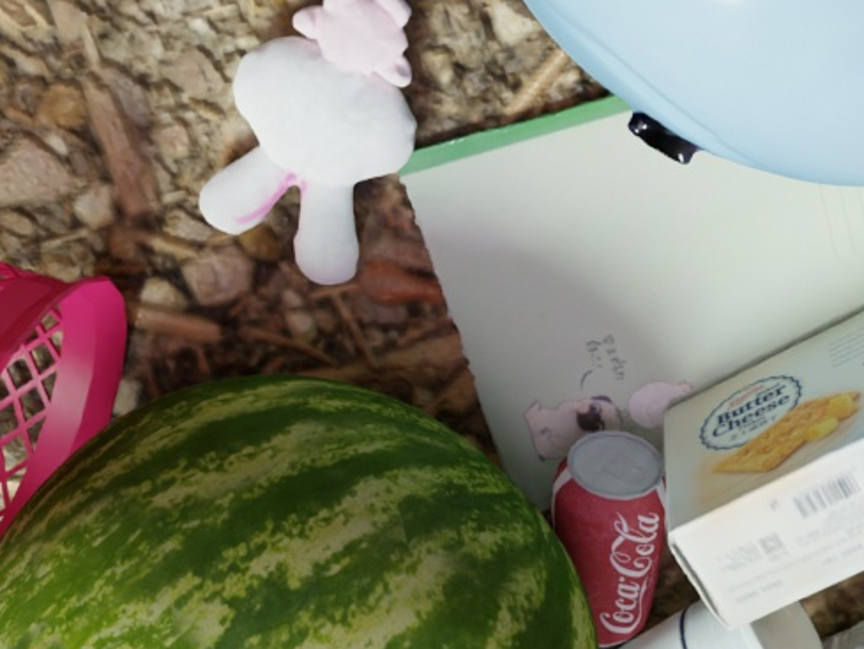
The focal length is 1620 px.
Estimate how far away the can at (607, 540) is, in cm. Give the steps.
Endpoints: (599, 430), (610, 648)
Actual size ≈ 10.0 cm
Size in pixels = √((610 - 599)² + (648 - 430)²) = 218 px
Depth = focal length × actual size / size in pixels = 1620 × 10.0 / 218 = 74.3 cm
